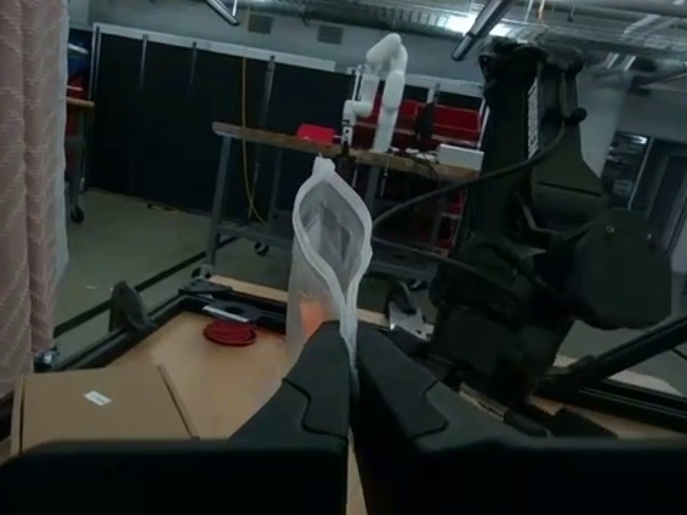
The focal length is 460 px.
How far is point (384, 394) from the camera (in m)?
0.072
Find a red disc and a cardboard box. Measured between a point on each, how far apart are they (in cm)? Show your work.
Red disc: at (228, 334), depth ~ 55.2 cm
Cardboard box: at (113, 402), depth ~ 31.7 cm
Gap across the image ~ 4.1 cm
Depth gap = 55.2 - 31.7 = 23.5 cm
Straight-line distance = sqrt(gap across the image**2 + depth gap**2) = sqrt(4.1**2 + 23.5**2) = 23.9 cm
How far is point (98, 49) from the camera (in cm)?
446.1
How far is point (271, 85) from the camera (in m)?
4.282
